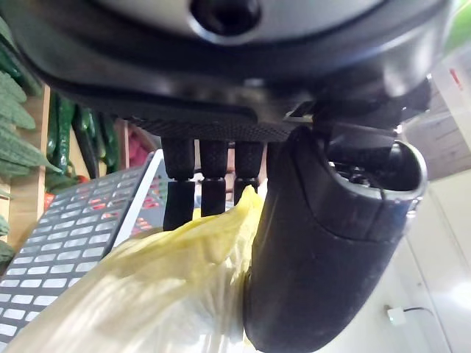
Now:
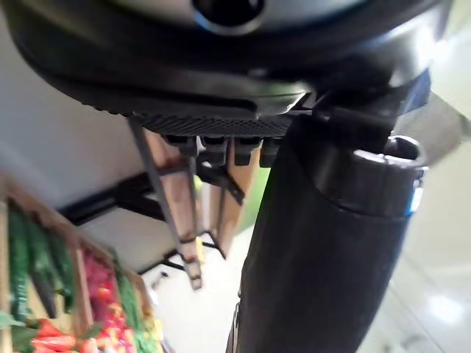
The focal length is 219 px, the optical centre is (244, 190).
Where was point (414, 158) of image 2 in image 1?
on the gripper
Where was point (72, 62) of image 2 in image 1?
on the gripper
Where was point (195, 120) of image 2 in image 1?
on the gripper
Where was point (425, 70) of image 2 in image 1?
on the gripper
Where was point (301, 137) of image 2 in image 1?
on the gripper
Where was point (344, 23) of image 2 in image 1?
on the gripper
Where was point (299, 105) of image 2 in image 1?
on the gripper
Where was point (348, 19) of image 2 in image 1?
on the gripper
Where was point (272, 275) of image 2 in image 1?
on the gripper
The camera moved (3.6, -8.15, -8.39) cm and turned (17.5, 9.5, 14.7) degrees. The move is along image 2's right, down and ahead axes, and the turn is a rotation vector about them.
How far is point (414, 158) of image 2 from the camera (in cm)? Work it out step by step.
Same point in image 1: it moves with the camera, so can't triangulate
Depth by eye ~ 5.0 cm
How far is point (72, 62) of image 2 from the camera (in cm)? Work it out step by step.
Same point in image 1: it moves with the camera, so can't triangulate
Depth by eye ~ 4.2 cm
